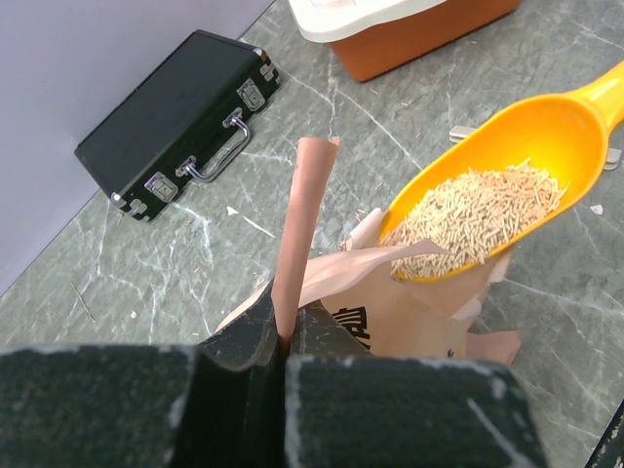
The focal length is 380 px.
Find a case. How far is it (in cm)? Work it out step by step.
Pixel: (174, 122)
Edges: (109, 197), (261, 49)
Size in the image = √((261 − 109)² + (197 − 49)²) = 212 px
True size ≈ 29.3 cm
Depth = focal length × true size / size in the image = 380 × 29.3 / 212 = 52.5 cm
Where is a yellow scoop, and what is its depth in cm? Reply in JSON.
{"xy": [560, 131], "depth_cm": 18.6}
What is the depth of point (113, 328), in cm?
47.9
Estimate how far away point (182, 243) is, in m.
0.503
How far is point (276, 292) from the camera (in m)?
0.100
